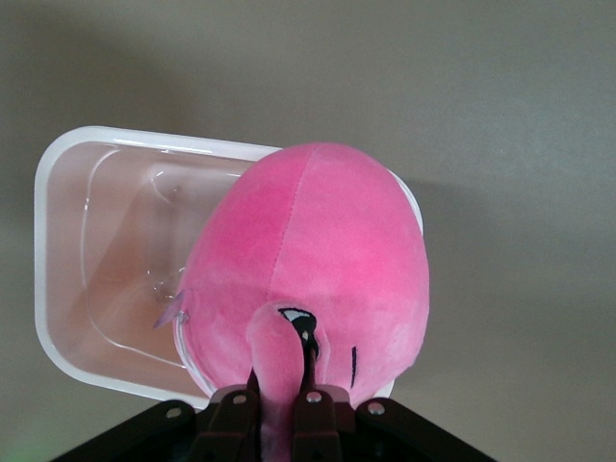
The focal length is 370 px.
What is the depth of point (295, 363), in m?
0.132
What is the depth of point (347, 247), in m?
0.193
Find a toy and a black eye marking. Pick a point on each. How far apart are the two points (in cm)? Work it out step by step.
Toy: at (309, 255), depth ≈ 18.5 cm
Black eye marking: at (353, 350), depth ≈ 18.6 cm
Gap in the image plane ≈ 5.3 cm
Depth gap = 18.6 − 18.5 = 0.1 cm
Straight-line distance = √(gap in the image plane² + depth gap²) = √(5.3² + 0.1²) = 5.3 cm
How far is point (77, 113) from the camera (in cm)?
44.6
